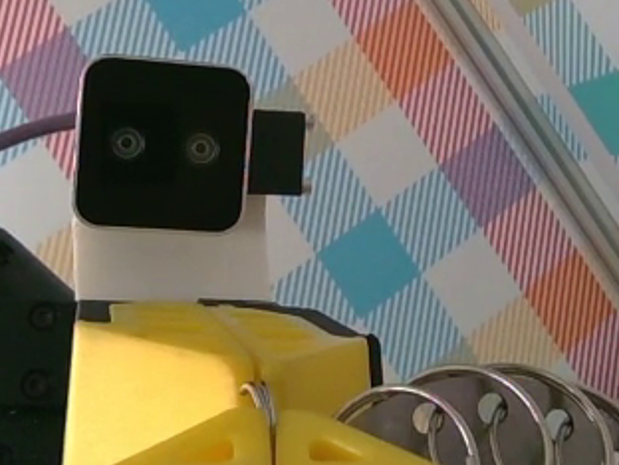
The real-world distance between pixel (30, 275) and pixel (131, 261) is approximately 8.5 centimetres.
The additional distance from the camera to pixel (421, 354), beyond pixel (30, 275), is 62.9 centimetres.
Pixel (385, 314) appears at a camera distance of 87.6 centimetres.
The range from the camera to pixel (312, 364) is 11.7 centimetres.
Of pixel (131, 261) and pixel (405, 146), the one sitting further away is pixel (405, 146).
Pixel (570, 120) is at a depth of 86.0 centimetres.
